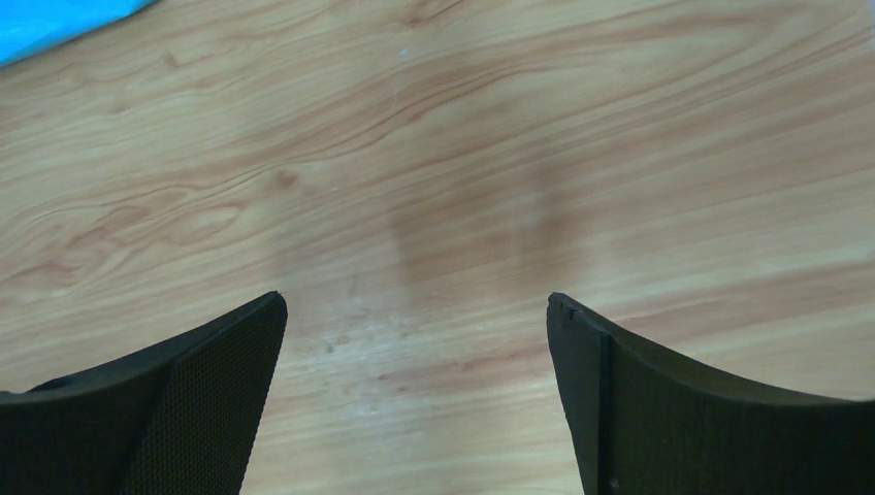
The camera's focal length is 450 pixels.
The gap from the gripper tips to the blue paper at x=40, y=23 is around 0.239 m.
